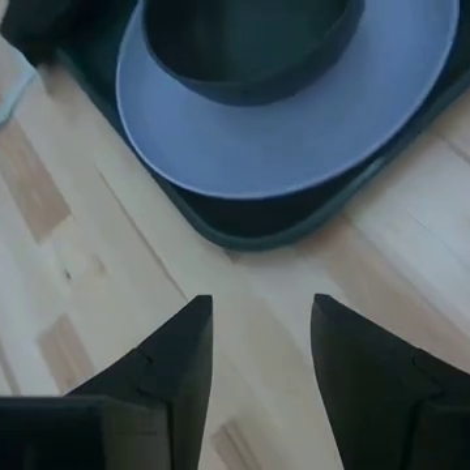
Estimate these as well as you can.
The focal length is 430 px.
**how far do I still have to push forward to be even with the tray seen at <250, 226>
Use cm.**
18.3

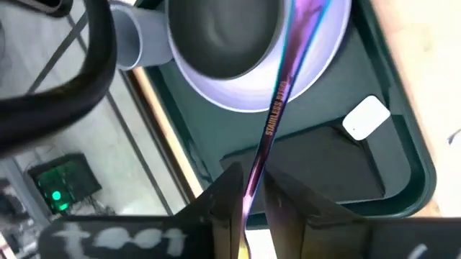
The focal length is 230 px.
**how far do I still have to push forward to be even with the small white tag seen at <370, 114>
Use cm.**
17.9

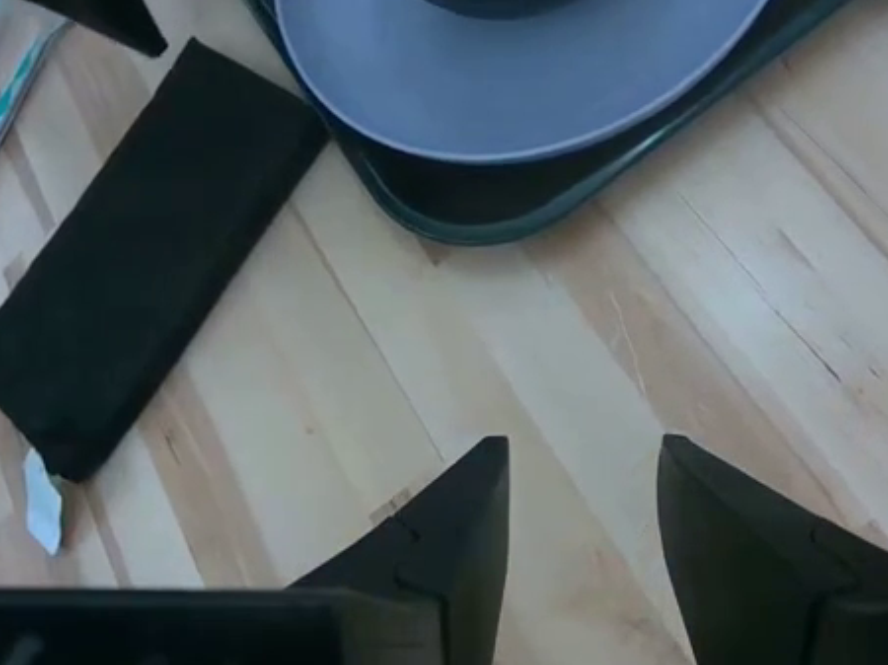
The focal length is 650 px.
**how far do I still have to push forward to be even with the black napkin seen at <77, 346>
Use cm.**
22.9

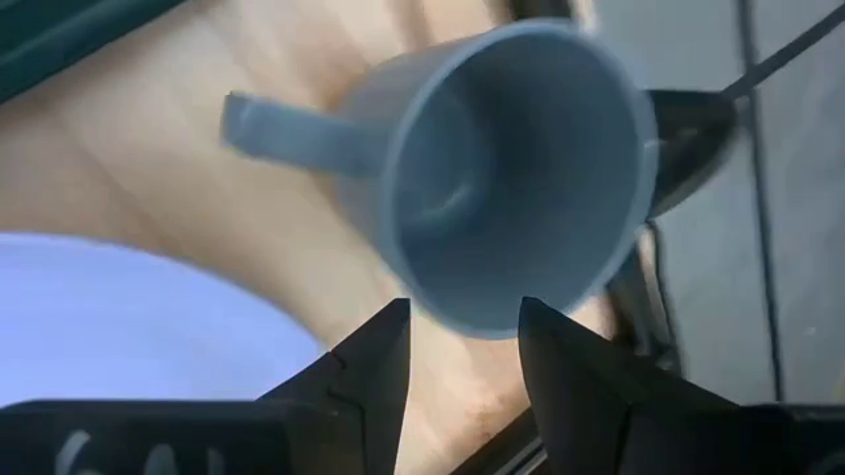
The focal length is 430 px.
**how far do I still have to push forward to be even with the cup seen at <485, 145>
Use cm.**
10.7

